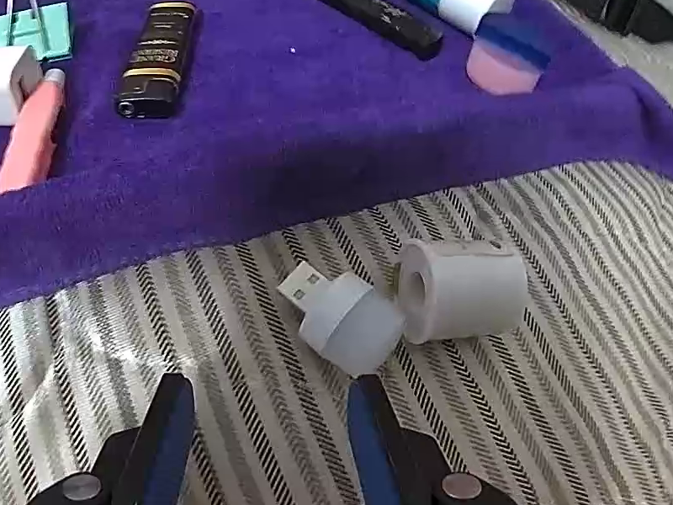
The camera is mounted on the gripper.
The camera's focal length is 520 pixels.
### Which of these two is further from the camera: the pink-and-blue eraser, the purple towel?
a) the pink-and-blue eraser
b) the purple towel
a) the pink-and-blue eraser

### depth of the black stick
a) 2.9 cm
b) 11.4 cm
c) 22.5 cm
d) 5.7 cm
c) 22.5 cm

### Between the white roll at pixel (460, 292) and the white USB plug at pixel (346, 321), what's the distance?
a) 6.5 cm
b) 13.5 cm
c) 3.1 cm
c) 3.1 cm

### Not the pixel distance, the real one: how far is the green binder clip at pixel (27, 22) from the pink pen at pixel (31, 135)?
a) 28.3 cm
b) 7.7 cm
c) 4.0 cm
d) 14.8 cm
b) 7.7 cm

